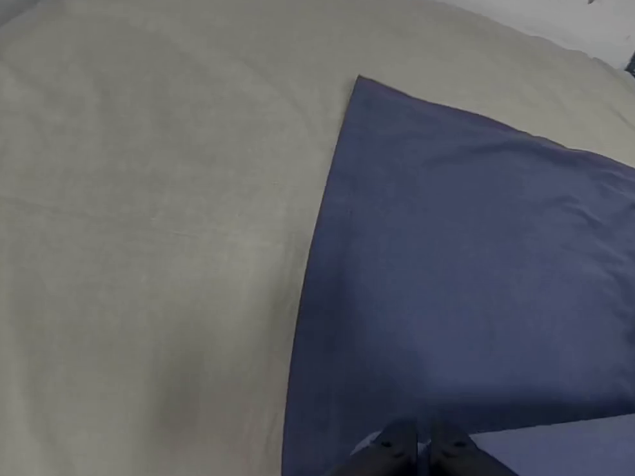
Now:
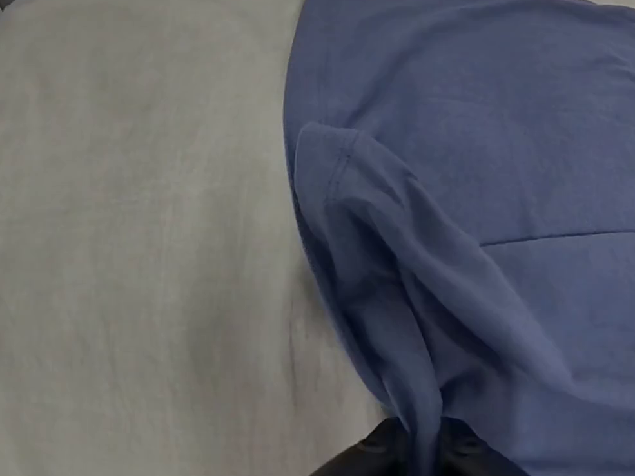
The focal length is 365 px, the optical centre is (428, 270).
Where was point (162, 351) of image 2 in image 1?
[208, 358]
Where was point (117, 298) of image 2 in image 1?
[170, 309]
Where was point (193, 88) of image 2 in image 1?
[250, 158]
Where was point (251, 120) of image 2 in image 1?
[298, 201]
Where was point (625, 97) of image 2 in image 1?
[573, 231]
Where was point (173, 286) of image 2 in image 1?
[224, 311]
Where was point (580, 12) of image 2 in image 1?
[552, 156]
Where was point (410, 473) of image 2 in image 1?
on the gripper
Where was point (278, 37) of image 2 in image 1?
[321, 135]
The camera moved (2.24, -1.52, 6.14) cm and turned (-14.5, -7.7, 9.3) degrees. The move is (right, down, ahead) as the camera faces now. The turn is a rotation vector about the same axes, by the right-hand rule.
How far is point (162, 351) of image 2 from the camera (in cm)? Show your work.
Match in image 1: (208, 358)
Lens distortion: too large to triangulate
Depth ~ 11.6 cm
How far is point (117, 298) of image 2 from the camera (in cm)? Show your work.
Match in image 1: (170, 309)
Lens distortion: too large to triangulate
Depth ~ 12.0 cm
